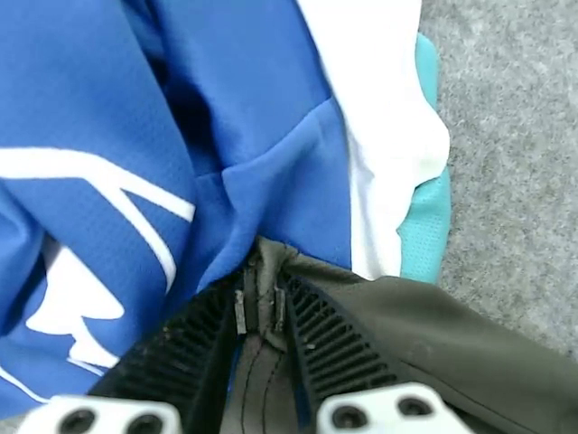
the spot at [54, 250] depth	3.7 inches.
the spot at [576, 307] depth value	6.7 inches.
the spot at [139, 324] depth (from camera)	4.0 inches.
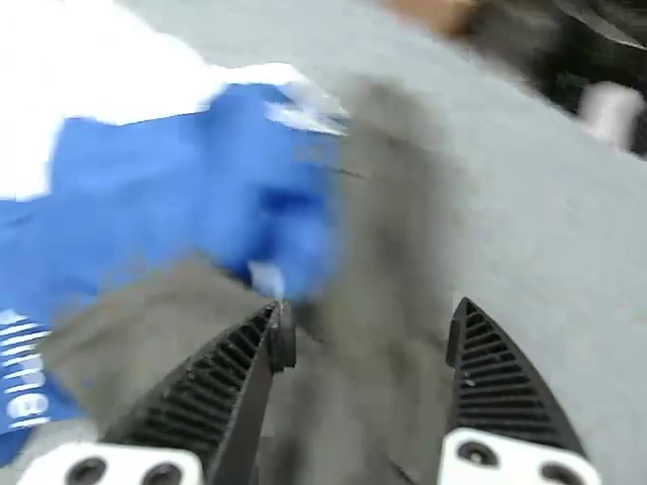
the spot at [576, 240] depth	14.2 inches.
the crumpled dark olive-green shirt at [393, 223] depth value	13.4 inches.
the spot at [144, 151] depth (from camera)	12.8 inches.
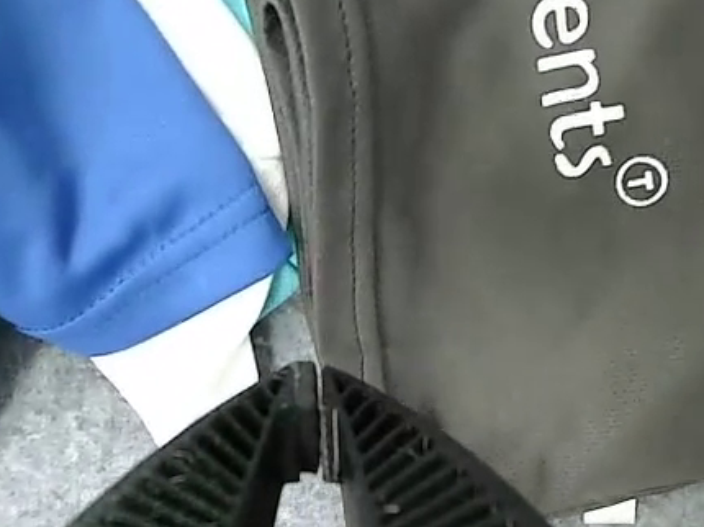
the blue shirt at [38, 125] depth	6.0 inches.
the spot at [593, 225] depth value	7.0 inches.
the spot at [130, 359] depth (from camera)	7.3 inches.
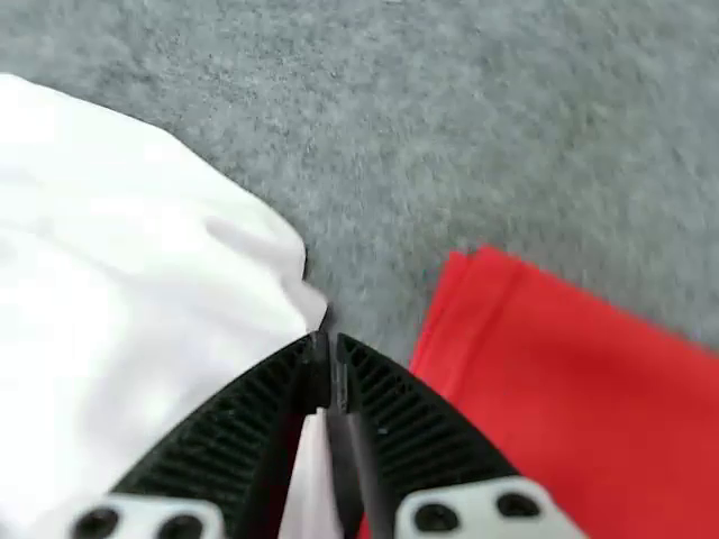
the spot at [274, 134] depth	9.0 inches.
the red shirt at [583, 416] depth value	8.0 inches.
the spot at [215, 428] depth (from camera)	3.7 inches.
